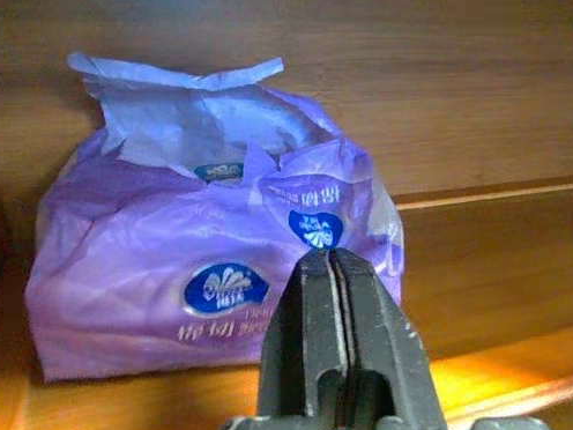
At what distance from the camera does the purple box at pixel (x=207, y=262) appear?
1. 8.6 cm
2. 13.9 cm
2. 13.9 cm
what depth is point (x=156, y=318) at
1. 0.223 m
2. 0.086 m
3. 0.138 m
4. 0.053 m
3. 0.138 m
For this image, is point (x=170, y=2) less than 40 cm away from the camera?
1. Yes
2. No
1. Yes
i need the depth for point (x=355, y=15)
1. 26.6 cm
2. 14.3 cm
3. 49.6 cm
1. 26.6 cm
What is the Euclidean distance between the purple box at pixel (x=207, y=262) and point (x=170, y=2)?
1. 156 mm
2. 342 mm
1. 156 mm
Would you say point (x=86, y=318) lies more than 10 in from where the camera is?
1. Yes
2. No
2. No
